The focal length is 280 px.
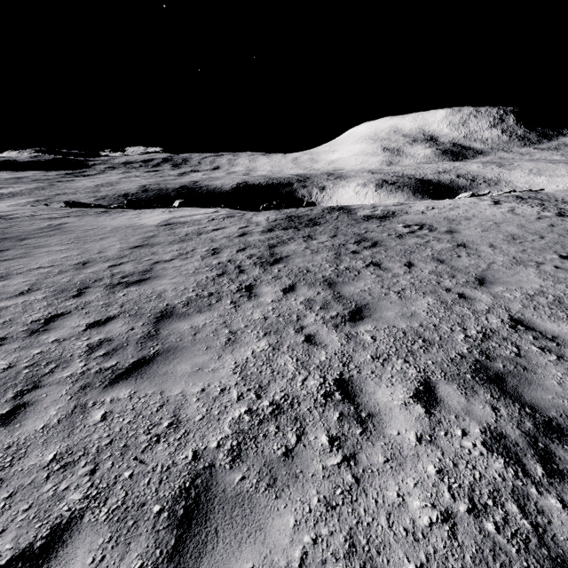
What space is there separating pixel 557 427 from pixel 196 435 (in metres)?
4.11

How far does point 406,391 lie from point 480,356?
5.68 feet

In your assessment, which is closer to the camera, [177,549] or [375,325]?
[177,549]

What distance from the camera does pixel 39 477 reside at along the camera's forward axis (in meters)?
2.70

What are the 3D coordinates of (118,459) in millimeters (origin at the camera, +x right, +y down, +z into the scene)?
(-1681, 1780, 2885)

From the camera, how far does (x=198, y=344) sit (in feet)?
16.3

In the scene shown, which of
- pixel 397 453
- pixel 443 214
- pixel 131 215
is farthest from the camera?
pixel 131 215

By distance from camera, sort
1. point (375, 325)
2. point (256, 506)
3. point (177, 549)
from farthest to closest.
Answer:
point (375, 325)
point (256, 506)
point (177, 549)

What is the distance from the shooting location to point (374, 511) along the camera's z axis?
7.95 ft

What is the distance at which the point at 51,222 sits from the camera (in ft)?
54.7

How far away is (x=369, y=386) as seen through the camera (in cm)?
388

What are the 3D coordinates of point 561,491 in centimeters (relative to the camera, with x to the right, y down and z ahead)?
(250, 187, 256)

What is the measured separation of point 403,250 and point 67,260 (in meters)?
11.5

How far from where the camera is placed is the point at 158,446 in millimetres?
3023

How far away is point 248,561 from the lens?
2105 millimetres

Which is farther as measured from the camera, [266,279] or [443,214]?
[443,214]

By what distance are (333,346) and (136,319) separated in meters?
3.97

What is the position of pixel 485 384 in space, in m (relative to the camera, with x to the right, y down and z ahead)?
(2.76, 1.38, 3.90)

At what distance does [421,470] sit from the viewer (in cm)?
275

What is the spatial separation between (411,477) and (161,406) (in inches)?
114

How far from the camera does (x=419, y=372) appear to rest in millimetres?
4129

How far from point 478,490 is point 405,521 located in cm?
79
